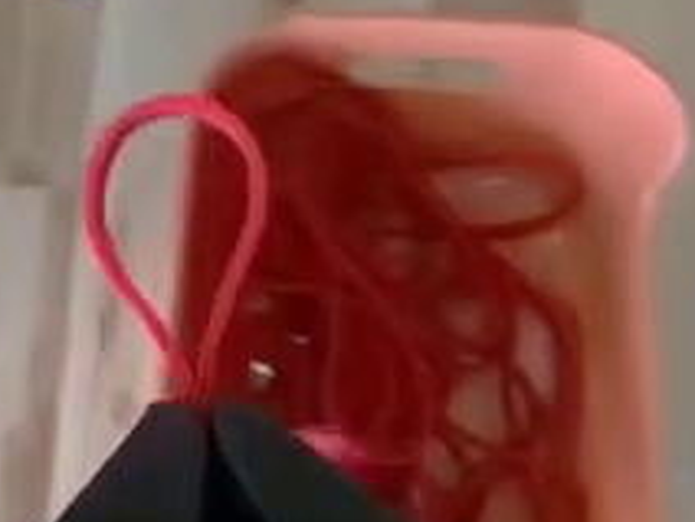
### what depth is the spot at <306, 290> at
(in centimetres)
Roughly 24.0 cm

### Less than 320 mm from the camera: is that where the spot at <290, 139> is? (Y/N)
Y

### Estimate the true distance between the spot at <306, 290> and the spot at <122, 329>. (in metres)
Roughly 0.056 m

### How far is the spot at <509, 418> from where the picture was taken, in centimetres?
Roughly 26.4 cm

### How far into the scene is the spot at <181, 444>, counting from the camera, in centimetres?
Roughly 9.1 cm

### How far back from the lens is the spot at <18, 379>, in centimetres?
Roughly 26.1 cm

